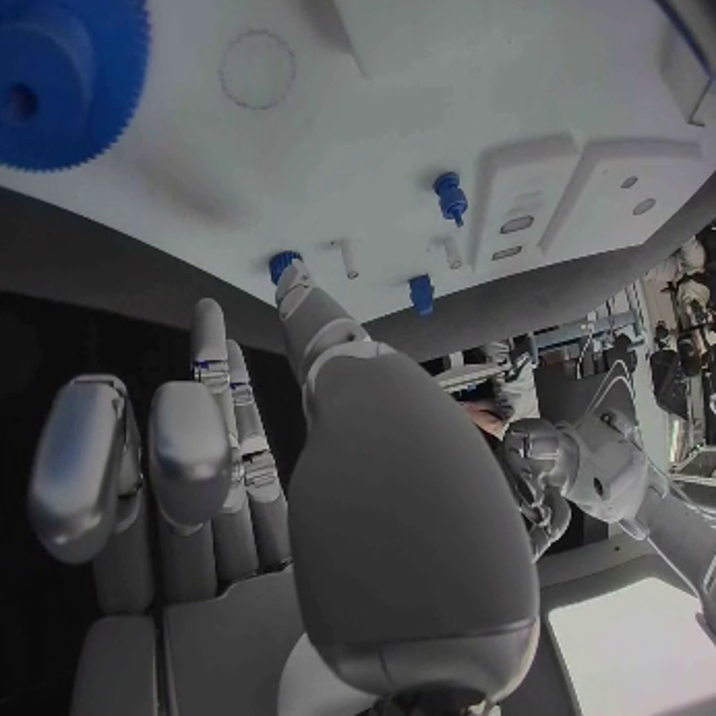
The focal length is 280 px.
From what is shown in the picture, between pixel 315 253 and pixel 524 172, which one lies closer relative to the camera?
pixel 524 172

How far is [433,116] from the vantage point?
99 mm

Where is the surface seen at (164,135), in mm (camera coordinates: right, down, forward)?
(-62, -65, 71)

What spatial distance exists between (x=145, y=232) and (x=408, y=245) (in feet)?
0.52

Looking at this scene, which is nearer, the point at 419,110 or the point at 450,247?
the point at 419,110

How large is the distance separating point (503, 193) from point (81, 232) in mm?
216

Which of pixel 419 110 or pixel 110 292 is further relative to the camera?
pixel 110 292

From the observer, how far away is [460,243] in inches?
7.72

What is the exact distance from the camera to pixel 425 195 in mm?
144

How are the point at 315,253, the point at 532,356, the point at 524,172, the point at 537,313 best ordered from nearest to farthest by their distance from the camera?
the point at 524,172 → the point at 315,253 → the point at 537,313 → the point at 532,356

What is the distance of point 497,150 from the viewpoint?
0.12m

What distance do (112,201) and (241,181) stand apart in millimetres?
56

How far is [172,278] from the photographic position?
0.510 feet

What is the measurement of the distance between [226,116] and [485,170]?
121 millimetres

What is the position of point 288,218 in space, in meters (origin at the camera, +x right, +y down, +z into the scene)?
(-0.033, -0.058, 0.135)

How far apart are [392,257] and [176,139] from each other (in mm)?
150

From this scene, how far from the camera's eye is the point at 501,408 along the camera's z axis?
65.04 inches

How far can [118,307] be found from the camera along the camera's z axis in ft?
0.50

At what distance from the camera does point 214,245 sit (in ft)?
0.43

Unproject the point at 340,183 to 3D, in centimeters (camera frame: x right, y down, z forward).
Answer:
(-0.6, -6.6, 12.3)

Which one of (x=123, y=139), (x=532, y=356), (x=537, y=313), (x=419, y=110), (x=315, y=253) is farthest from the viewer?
(x=532, y=356)

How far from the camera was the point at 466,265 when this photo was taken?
0.755 feet

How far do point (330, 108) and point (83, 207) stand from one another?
0.342 feet
